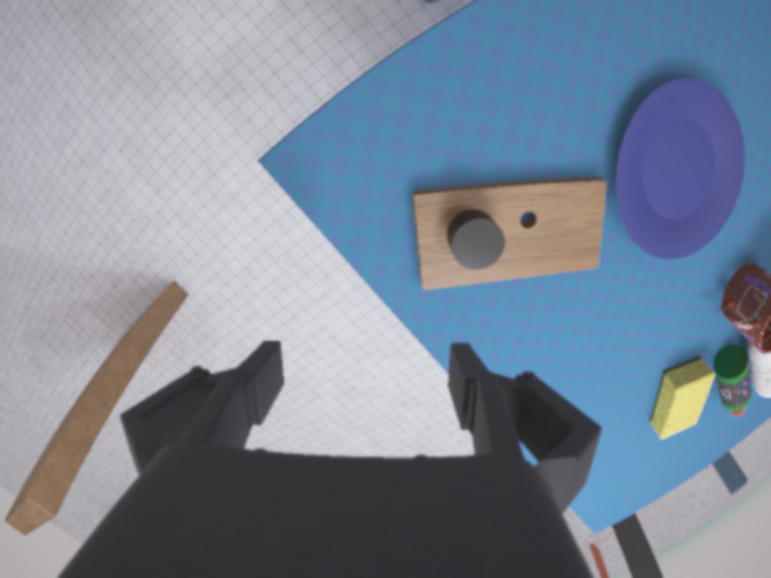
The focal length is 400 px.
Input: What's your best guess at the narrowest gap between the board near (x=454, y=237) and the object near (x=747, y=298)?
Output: About 8 inches.
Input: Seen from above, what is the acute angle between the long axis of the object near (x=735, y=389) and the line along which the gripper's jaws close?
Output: About 46°.
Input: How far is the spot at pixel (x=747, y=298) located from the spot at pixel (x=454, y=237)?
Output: About 15 inches.
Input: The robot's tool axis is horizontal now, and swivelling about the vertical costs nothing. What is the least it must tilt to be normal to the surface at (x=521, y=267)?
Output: About 90°.
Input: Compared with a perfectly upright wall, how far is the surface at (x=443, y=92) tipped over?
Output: About 90°.
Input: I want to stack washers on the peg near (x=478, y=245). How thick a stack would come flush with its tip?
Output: About 1 inch.
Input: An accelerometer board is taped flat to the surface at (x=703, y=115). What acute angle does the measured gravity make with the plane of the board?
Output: About 69°.
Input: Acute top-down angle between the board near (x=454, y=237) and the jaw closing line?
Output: About 7°.
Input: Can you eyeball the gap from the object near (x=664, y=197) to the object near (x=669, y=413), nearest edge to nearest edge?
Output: About 7 inches.
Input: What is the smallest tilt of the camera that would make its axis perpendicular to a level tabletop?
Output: About 29°.
